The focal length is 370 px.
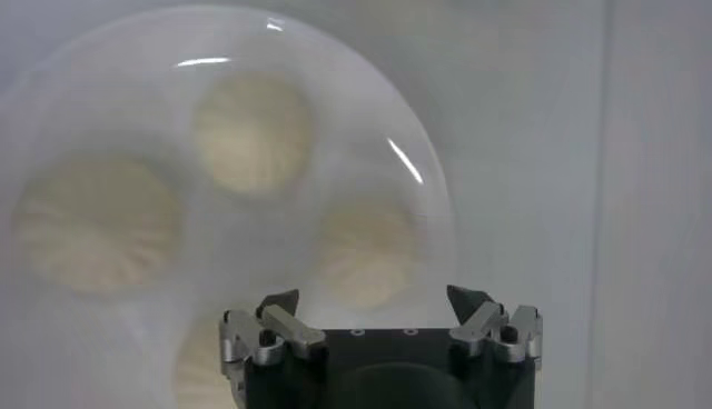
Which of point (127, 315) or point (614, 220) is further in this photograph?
point (614, 220)

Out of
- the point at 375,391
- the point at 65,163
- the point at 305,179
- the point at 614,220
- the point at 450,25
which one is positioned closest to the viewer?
the point at 375,391

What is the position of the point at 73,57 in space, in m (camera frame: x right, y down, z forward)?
(-0.161, -0.086, 0.206)

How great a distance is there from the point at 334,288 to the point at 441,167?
14.2cm

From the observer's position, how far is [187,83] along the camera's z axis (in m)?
0.239

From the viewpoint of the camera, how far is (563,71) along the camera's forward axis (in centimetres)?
39.4

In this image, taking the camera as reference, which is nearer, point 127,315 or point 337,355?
point 337,355

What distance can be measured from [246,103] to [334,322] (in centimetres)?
17.3

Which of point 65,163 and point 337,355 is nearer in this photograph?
point 337,355

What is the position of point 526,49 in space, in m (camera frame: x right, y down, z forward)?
(0.170, -0.163, 0.374)

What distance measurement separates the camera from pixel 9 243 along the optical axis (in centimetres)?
20.4

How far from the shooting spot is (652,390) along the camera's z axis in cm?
42.7

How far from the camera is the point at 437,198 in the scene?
308mm

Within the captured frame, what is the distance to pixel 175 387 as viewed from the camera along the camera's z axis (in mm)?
239

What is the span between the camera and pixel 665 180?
1.450 ft

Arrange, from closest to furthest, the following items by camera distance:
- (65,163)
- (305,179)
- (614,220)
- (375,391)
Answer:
(375,391)
(65,163)
(305,179)
(614,220)

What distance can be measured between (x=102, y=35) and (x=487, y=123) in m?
0.305

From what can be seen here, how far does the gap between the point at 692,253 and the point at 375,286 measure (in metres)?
0.435

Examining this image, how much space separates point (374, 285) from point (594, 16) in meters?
0.398

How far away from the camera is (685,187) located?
45.5 centimetres

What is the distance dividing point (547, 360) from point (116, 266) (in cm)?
39.3

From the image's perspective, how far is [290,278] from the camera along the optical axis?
10.68 inches

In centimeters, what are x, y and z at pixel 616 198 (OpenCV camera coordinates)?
(29.0, -1.2, 41.3)
